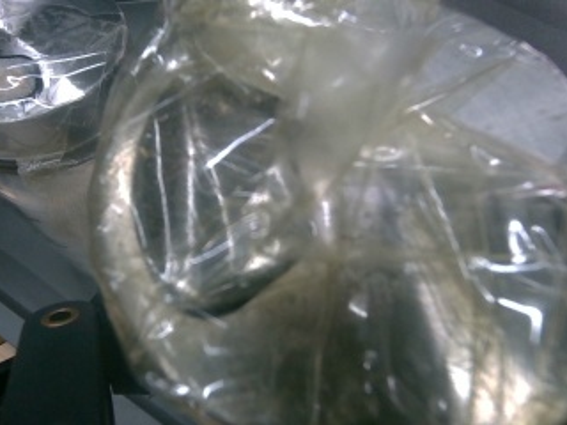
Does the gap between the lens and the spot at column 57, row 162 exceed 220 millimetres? No.
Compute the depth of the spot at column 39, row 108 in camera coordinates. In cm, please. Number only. 10.2
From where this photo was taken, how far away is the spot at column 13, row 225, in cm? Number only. 18.7
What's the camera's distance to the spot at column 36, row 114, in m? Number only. 0.101
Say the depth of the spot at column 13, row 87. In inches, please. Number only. 4.1
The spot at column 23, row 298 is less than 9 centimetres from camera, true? No.
